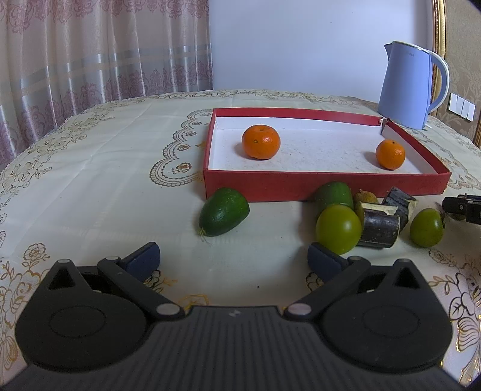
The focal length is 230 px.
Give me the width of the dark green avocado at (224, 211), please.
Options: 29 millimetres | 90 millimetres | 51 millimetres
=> 29 millimetres
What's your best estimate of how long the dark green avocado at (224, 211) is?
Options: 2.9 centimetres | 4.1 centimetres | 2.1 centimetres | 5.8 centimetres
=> 4.1 centimetres
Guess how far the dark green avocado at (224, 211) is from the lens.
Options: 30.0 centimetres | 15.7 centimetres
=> 15.7 centimetres
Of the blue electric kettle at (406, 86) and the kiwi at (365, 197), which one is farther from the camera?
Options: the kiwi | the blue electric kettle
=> the blue electric kettle
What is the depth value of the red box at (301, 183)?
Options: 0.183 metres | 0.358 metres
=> 0.183 metres
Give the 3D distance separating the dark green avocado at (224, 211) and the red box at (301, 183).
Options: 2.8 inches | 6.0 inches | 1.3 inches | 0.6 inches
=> 2.8 inches
